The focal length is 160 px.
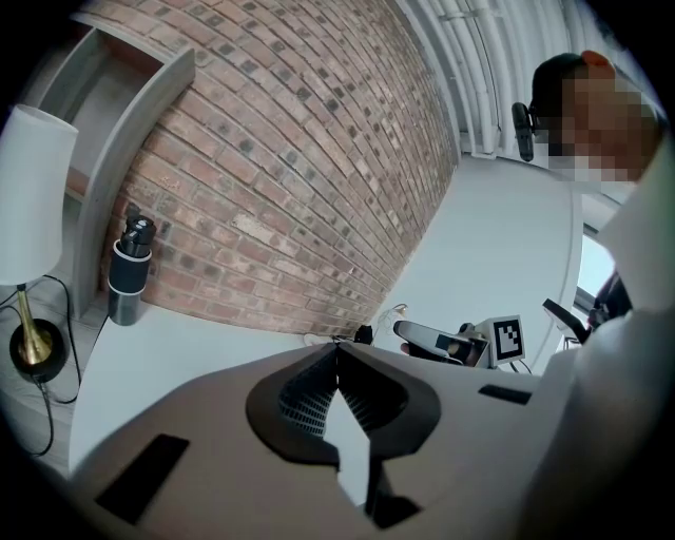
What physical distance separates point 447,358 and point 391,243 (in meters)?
0.80

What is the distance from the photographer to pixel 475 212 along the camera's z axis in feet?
3.19

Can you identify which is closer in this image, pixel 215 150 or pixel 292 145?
pixel 215 150

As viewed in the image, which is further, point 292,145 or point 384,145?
point 384,145

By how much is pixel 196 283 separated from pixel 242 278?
0.456 ft

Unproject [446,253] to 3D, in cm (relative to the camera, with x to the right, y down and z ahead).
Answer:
(81.1, -9.6, 102.3)

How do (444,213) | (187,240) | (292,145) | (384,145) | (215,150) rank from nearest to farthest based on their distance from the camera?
(215,150) → (187,240) → (292,145) → (384,145) → (444,213)

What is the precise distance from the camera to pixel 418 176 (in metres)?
0.81

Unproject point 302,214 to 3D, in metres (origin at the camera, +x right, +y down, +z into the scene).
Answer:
(-0.109, -0.172, 0.504)

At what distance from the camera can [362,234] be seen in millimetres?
717

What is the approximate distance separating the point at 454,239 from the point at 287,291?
1187mm

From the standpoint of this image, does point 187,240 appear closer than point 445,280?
Yes

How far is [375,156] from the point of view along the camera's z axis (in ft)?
1.89

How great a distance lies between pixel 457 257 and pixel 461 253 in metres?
0.05

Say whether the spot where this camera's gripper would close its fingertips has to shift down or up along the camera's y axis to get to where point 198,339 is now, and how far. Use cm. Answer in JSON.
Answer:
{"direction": "down", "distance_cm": 15.4}

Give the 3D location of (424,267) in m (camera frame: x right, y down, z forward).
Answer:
(0.656, 0.004, 1.085)

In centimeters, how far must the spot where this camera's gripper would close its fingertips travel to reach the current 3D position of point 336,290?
66.7

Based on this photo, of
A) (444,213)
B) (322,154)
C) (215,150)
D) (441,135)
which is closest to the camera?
(215,150)

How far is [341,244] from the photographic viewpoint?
0.66 m

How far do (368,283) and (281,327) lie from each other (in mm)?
536

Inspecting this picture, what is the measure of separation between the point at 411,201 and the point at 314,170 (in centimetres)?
66.4

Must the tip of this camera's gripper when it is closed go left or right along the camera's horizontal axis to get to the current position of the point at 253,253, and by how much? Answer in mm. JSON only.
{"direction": "left", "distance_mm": 260}

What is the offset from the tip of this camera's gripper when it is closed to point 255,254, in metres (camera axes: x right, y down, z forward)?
(-0.256, -0.091, 0.356)

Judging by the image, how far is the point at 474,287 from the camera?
859 millimetres

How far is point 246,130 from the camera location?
0.986 feet

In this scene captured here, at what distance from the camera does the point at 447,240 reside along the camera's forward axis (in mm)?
1043

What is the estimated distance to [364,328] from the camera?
0.96m
